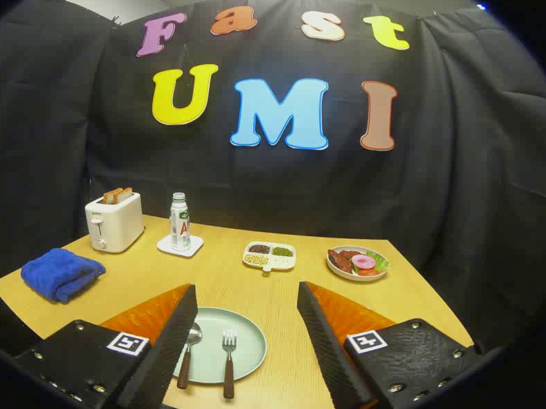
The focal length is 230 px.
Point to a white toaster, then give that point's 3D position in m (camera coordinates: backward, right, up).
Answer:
(114, 222), at (-0.549, -0.464, -0.067)

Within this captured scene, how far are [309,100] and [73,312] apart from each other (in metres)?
1.028

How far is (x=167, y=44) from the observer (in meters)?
0.725

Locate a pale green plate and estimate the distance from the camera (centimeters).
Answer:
(238, 326), 37.1 centimeters

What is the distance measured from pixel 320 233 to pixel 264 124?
1.718 feet

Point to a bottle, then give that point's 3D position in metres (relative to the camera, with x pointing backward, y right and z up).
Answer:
(180,222), at (-0.648, -0.282, -0.066)

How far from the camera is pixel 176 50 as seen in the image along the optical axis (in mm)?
733

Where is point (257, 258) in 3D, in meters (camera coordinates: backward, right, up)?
(-0.656, -0.043, -0.185)

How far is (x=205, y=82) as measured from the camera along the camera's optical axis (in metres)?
0.768

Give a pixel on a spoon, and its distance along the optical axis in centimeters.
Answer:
[188,353], 28.2 centimeters

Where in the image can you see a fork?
[229,361]

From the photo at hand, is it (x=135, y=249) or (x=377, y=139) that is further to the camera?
(x=377, y=139)

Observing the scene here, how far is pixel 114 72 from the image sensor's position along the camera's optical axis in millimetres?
774

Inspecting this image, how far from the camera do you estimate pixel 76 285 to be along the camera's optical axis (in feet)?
1.089

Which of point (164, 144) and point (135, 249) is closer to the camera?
point (135, 249)

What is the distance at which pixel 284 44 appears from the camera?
0.697m

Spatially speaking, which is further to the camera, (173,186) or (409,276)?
(173,186)

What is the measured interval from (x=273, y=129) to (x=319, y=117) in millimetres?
182

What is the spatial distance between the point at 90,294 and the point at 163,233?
0.438 meters

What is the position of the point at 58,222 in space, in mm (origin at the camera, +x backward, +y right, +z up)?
(-882, -1251, -138)

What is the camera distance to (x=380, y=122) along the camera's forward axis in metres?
0.750

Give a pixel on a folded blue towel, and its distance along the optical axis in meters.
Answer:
(62,273), 0.316 meters

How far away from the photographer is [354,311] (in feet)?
0.340
